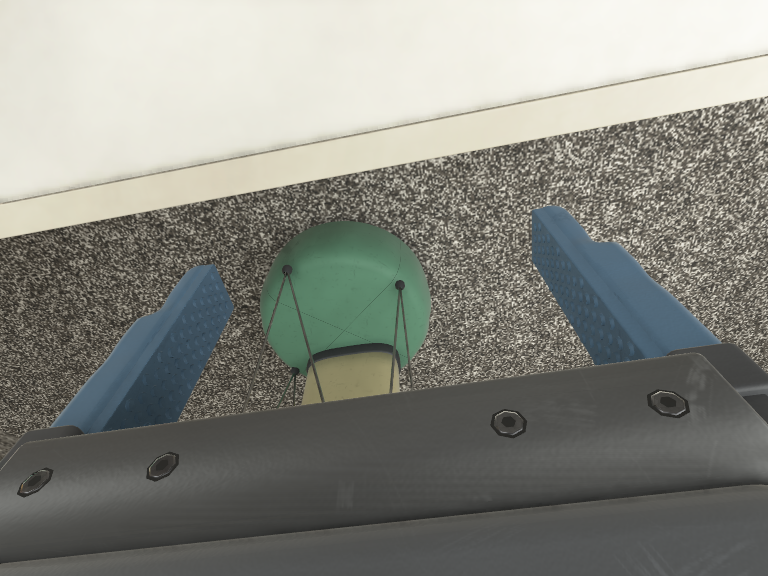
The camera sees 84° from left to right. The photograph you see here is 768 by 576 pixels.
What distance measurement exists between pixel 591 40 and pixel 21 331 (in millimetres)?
1930

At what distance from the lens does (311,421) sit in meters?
0.065

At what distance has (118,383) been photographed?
102 mm

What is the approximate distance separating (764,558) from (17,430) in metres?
2.485

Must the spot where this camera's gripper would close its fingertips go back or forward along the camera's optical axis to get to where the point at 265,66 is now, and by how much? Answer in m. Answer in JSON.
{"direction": "forward", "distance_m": 0.274}

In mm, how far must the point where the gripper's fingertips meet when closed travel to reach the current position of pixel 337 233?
1080

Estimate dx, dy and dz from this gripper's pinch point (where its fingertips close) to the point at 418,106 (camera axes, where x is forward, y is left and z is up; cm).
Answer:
(29.5, -4.0, 18.1)

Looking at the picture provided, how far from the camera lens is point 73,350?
1.594m

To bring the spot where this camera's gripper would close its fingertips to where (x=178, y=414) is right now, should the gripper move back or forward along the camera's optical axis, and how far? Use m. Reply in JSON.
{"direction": "back", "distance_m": 0.034}

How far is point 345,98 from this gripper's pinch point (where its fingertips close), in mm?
348

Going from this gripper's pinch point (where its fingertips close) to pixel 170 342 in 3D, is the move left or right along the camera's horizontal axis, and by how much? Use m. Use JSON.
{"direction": "left", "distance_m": 0.056}

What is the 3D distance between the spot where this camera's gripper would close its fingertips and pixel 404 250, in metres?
1.141

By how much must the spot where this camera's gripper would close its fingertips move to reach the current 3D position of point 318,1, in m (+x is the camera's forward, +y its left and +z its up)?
(0.245, 0.057, 0.258)

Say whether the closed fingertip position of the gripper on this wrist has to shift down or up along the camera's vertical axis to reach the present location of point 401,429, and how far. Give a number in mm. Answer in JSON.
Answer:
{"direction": "down", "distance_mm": 30}

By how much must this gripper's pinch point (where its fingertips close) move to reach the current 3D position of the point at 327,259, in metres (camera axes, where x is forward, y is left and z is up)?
(1.003, 0.149, 0.068)

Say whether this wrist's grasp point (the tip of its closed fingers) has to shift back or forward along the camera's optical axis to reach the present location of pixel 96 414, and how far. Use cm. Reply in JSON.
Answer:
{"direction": "back", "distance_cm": 5.8}

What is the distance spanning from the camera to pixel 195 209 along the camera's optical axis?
1294 mm

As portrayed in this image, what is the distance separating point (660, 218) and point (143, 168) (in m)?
1.404

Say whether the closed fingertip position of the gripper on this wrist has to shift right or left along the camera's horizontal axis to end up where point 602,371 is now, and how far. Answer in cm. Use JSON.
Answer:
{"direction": "right", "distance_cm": 3.6}

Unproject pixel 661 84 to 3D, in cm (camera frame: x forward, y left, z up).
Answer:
(43.0, -28.0, 20.5)
